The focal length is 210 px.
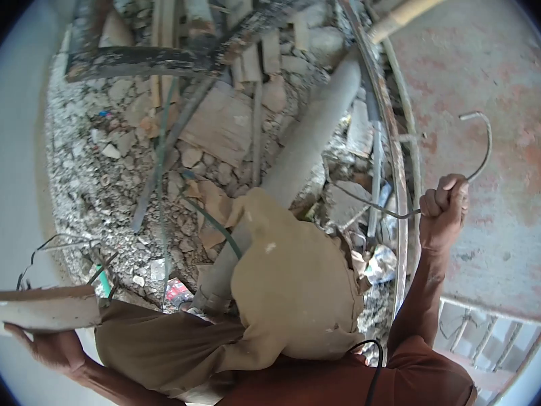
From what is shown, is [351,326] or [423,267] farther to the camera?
[423,267]

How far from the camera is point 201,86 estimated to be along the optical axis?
46.5 centimetres

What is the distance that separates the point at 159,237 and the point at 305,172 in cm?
42.2

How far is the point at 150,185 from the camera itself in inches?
18.09

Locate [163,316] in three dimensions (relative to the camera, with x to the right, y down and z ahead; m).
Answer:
(-0.194, 0.201, 0.295)

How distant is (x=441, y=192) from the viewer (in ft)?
0.758

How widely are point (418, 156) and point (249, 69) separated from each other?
54.5 centimetres

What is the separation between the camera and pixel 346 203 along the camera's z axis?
593 millimetres

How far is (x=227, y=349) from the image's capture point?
27.6 cm

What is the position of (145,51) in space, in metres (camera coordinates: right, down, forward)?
(-0.172, -0.209, 0.189)

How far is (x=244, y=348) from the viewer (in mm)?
264

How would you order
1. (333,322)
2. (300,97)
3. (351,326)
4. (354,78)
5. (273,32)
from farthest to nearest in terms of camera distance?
1. (300,97)
2. (354,78)
3. (273,32)
4. (351,326)
5. (333,322)

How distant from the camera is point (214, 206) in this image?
522 millimetres

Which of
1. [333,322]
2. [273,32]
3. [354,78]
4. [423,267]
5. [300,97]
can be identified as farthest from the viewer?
[300,97]

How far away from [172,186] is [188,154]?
0.092 m

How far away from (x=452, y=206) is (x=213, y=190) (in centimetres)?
51.3

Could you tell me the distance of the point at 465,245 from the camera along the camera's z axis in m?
0.378

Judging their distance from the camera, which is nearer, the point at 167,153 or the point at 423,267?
the point at 423,267

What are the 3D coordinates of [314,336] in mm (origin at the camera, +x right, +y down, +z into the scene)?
(47, 144, 187)

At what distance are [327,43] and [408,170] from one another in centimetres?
54.5

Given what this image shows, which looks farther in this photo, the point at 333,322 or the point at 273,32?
the point at 273,32

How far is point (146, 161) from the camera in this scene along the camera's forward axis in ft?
1.550

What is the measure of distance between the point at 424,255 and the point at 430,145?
382 millimetres
